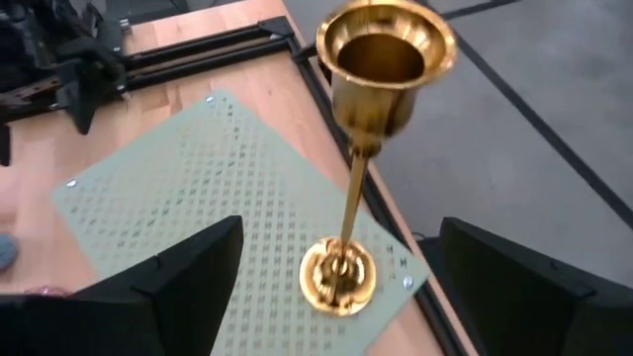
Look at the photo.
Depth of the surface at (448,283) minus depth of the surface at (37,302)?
15 inches
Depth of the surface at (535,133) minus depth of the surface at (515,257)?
59 inches
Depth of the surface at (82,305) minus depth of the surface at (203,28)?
-24 inches
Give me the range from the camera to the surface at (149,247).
11 inches
